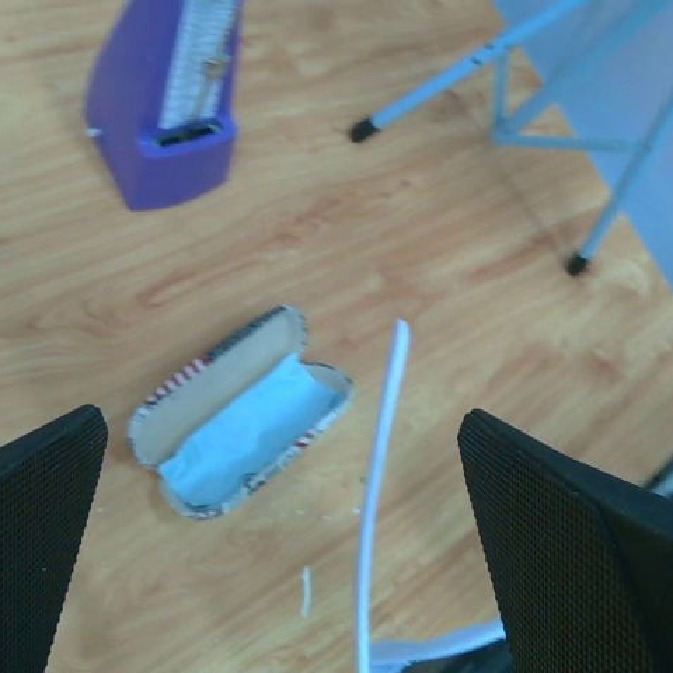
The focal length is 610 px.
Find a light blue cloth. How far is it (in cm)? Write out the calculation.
Location: (260, 424)
Edge pixels: (176, 494), (314, 379)
Span in pixels = √((314 - 176)² + (494 - 379)²) = 180 px
True span ≈ 13.8 cm
Distance = focal length · true span / span in pixels = 610 · 13.8 / 180 = 46.8 cm
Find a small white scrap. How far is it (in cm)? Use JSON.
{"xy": [306, 575], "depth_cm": 45.0}
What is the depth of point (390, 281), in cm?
55.4
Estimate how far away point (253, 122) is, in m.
0.55
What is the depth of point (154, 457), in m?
0.42
